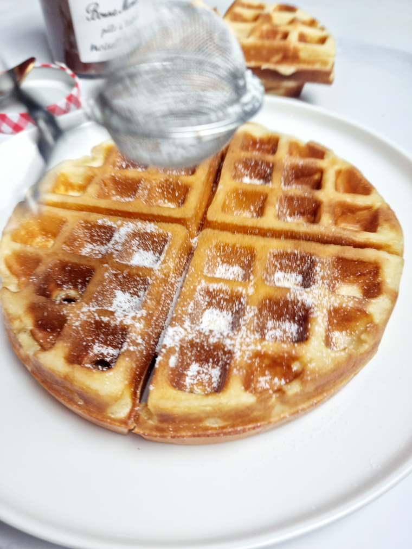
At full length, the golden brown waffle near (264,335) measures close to 12.3 cm.
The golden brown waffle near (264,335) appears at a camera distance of 29.1 cm.
